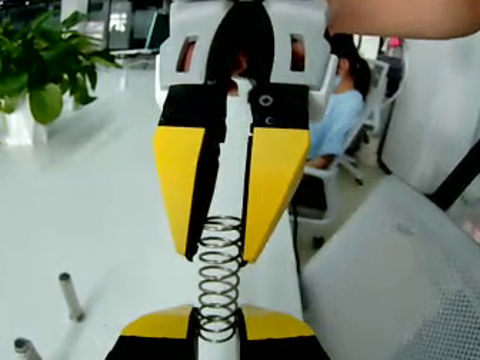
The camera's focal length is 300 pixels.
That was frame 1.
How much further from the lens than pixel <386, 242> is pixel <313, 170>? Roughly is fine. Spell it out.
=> Eighty-one centimetres.
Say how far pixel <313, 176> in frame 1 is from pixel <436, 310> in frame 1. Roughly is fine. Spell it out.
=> Ninety-five centimetres.
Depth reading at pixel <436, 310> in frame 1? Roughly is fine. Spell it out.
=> Nineteen centimetres.
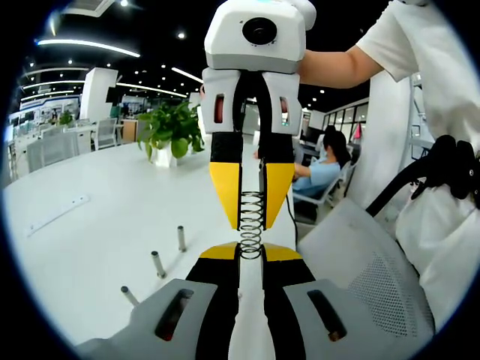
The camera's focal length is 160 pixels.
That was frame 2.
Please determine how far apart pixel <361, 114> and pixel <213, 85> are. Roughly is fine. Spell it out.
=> Four hundred eighty-three centimetres.
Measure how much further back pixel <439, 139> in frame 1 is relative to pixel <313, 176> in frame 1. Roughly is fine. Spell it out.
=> Ninety-eight centimetres.
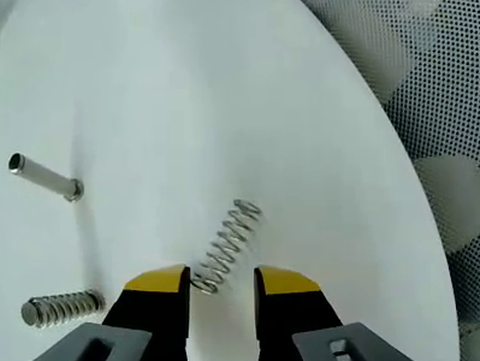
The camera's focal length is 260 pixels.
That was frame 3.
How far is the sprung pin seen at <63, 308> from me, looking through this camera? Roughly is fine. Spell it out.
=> Nine centimetres.
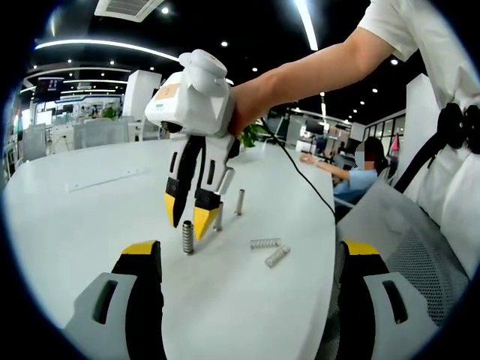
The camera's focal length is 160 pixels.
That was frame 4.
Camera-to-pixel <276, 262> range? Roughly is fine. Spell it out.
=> Twenty-two centimetres.
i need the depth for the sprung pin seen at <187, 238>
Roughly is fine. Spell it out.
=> Nineteen centimetres.
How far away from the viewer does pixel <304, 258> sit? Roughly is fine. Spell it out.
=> Twenty-four centimetres.
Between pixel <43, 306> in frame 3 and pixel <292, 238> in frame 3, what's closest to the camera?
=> Pixel <43, 306> in frame 3.
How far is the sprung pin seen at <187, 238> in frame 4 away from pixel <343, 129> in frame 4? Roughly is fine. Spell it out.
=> Six hundred ninety-one centimetres.
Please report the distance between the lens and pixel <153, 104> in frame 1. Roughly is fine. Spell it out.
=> Ninety-six centimetres.
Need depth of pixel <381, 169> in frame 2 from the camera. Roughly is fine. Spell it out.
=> One hundred seventy-six centimetres.
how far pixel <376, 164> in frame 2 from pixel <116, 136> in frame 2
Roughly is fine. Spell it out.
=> Four hundred sixty-seven centimetres.
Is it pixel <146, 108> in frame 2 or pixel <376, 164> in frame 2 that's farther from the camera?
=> Pixel <146, 108> in frame 2.
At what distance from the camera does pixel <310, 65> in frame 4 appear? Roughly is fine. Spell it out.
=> Sixteen centimetres.
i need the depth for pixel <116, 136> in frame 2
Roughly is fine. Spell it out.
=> Two hundred twenty-seven centimetres.
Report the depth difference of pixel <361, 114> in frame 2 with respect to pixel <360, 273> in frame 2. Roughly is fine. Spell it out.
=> Three hundred eighteen centimetres.
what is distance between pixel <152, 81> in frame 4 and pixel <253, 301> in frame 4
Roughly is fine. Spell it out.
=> Six hundred fifty-three centimetres.
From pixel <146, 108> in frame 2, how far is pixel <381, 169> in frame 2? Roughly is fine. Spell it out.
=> Seven hundred forty-nine centimetres.
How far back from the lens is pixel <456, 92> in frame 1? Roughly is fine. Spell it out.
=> One hundred eighty-three centimetres.
